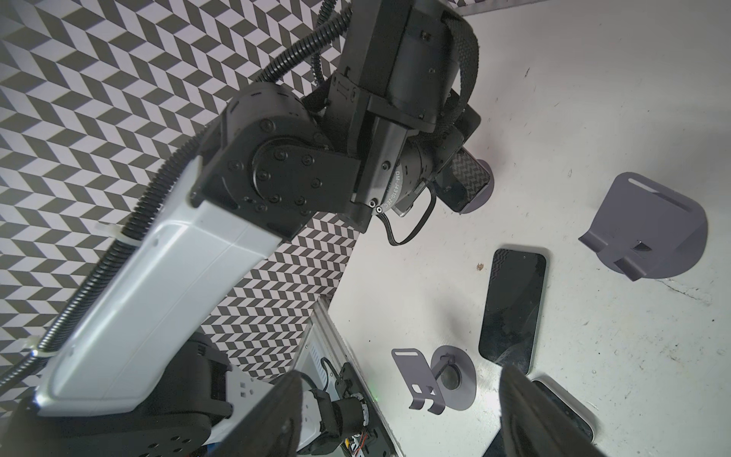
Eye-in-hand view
Which is more close to camera, the spot at x=564, y=245 or the spot at x=336, y=320? Format: JSON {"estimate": "spot at x=564, y=245"}
Compared to the spot at x=399, y=64, how much farther from the lens is the spot at x=141, y=359? Report lengths in millimetres. Format: JSON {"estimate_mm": 24}
distance camera the spot at x=267, y=43
Report lengths in millimetres. Format: JSON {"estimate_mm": 442}
Is the spot at x=220, y=230 nearer the camera than the spot at x=461, y=405 is? Format: JSON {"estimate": true}
Distance of the spot at x=564, y=245 relative to the spot at x=220, y=230? Report lengths in millimetres. Format: JSON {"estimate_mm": 354}
